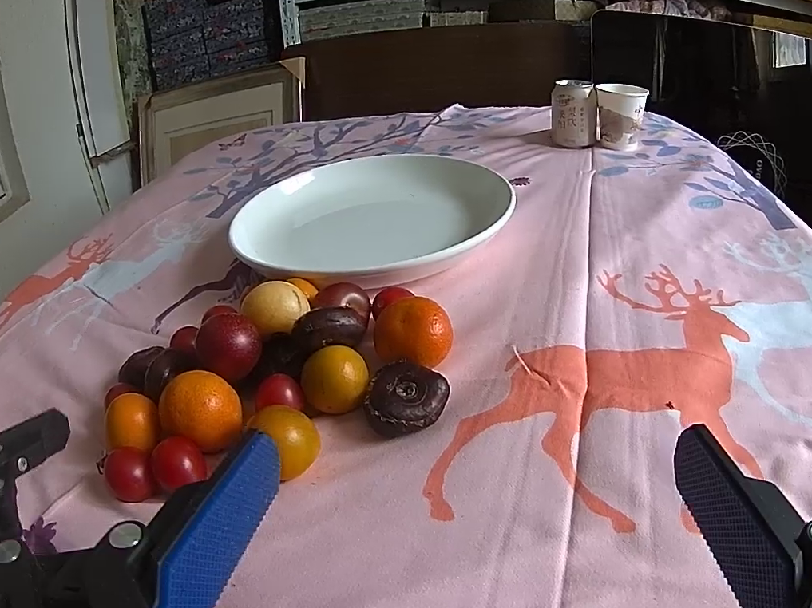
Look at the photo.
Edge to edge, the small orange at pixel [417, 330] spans 4cm.
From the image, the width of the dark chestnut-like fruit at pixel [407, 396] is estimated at 4cm.
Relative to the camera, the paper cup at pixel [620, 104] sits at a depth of 60cm.
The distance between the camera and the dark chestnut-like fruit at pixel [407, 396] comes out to 25cm.
